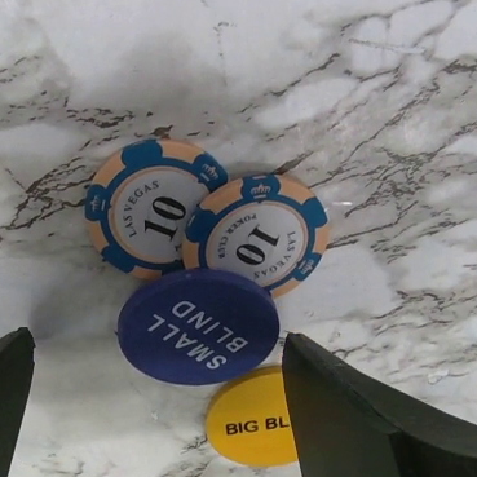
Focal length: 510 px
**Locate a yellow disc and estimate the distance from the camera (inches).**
(254, 420), 6.9 inches

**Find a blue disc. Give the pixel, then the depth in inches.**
(199, 326), 5.7 inches

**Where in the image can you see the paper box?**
No paper box in this image.

